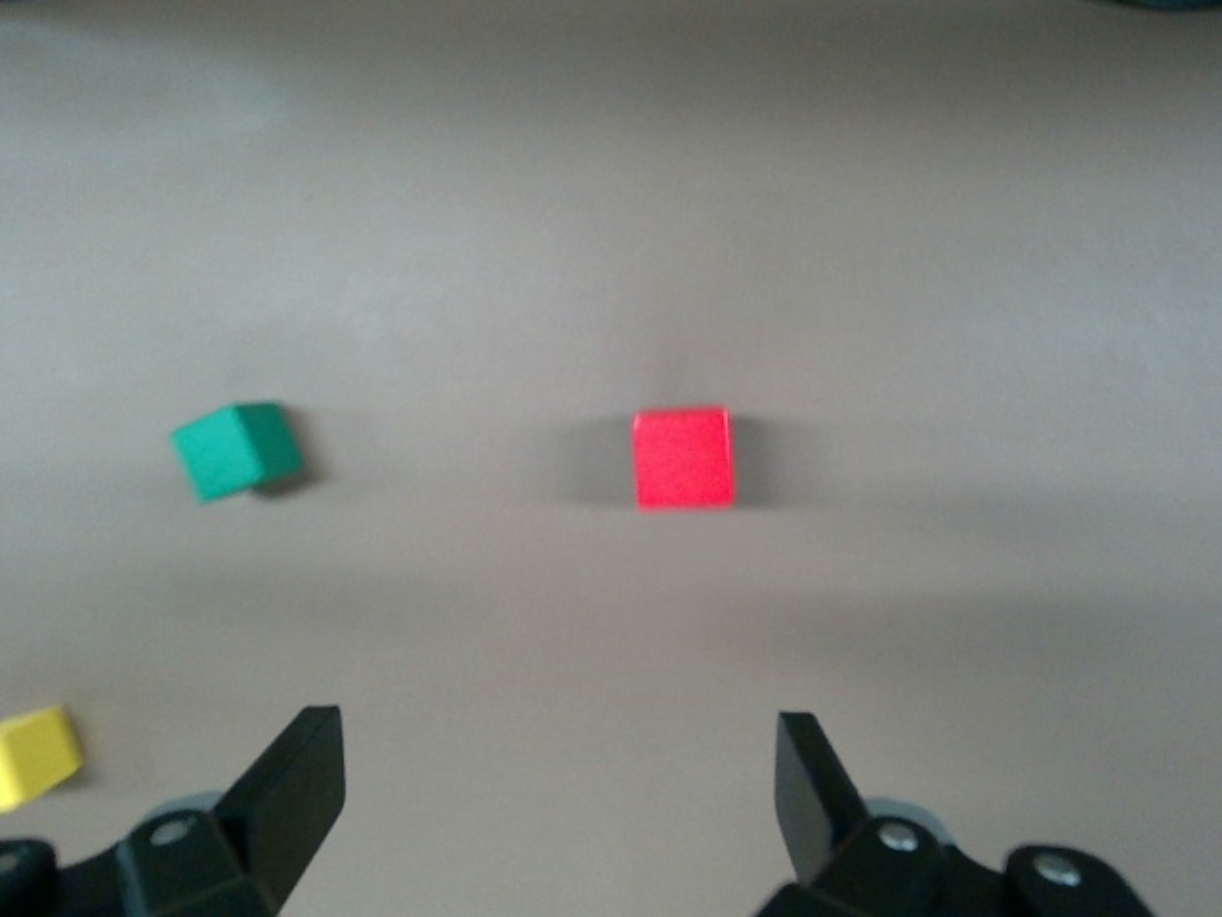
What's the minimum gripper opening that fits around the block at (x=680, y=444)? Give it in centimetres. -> 5.6
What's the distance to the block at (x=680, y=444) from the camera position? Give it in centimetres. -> 41.6
